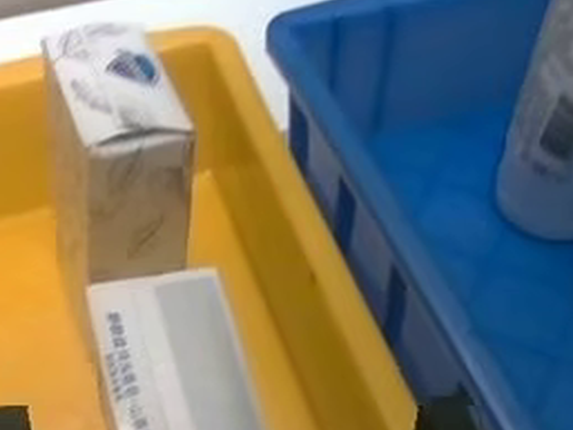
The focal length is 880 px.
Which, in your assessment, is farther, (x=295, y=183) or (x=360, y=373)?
(x=295, y=183)

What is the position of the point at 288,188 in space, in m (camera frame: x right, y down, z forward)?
(0.000, -0.008, 0.300)

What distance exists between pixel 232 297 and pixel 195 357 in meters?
0.151

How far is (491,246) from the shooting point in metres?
0.375

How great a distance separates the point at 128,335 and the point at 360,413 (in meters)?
0.086

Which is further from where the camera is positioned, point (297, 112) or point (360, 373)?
point (297, 112)

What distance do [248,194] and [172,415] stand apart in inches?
6.29

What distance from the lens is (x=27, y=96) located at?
1.135 feet

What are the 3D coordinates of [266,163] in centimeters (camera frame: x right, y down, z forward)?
(-0.8, -1.7, 30.9)

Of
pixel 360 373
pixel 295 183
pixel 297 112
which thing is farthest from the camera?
pixel 297 112

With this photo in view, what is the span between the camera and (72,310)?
33.6 centimetres

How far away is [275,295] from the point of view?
0.334 m

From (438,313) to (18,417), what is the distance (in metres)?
0.141

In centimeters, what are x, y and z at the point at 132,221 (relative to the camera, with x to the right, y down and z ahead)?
(-4.3, 0.2, 24.4)

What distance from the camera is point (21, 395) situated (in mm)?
321

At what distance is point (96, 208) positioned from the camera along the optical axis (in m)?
0.234

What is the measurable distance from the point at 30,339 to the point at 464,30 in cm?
22.2

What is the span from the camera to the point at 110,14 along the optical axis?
470mm

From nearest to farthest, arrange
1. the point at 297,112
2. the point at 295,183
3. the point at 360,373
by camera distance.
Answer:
the point at 360,373
the point at 295,183
the point at 297,112

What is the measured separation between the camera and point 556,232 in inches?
14.65

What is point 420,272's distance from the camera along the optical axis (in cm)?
27.5

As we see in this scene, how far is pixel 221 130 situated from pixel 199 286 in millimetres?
148
